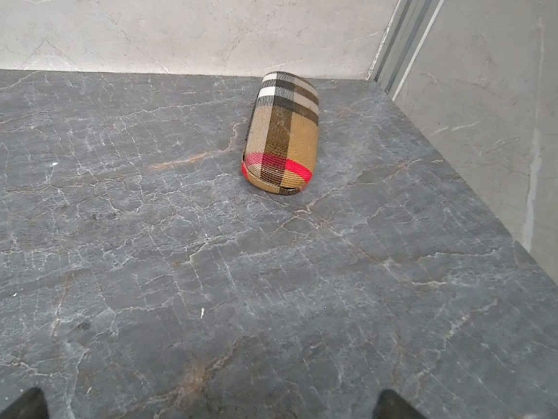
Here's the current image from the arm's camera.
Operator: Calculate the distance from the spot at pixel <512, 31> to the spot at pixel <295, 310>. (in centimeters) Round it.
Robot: 35 cm.
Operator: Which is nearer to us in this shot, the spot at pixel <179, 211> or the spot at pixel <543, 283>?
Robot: The spot at pixel <179, 211>.
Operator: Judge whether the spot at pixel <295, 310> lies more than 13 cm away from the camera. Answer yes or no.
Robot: Yes.
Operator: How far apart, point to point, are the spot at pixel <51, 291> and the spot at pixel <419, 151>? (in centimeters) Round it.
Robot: 36 cm.
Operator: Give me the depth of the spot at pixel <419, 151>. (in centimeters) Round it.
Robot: 38 cm.
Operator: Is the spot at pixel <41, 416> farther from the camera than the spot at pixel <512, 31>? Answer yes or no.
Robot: No.
